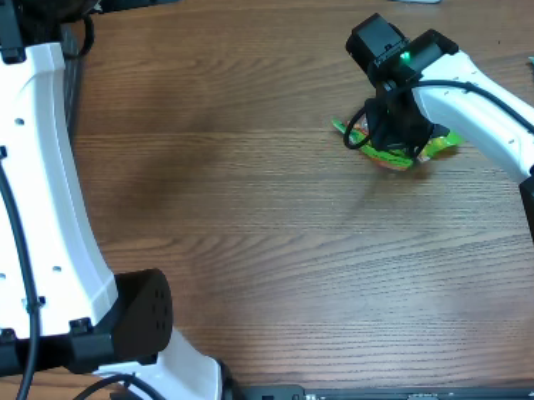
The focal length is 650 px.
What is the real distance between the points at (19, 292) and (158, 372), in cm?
18.1
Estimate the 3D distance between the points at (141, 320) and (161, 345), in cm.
4.3
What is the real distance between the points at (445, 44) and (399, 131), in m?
0.181
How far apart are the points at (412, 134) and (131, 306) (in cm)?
44.8
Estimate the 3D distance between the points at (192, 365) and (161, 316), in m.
0.161
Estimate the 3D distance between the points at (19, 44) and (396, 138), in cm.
51.9
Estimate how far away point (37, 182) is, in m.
0.386
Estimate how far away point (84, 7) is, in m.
0.496
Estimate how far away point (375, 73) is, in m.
0.747
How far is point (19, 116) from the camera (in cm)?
37.6
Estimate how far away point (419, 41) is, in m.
0.671
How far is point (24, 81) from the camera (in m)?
0.372
